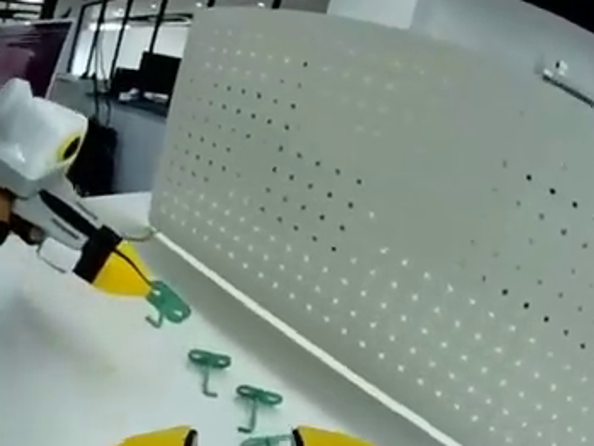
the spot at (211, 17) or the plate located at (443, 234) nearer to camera The plate located at (443, 234).
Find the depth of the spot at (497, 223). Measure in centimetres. Approx. 29.2 cm.
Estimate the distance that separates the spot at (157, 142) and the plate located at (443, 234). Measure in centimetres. Approx. 208.9 cm.
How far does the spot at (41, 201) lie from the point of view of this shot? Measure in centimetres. Approx. 22.3 cm.
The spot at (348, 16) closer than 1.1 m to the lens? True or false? False.
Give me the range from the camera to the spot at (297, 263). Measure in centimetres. Approx. 41.4 cm.
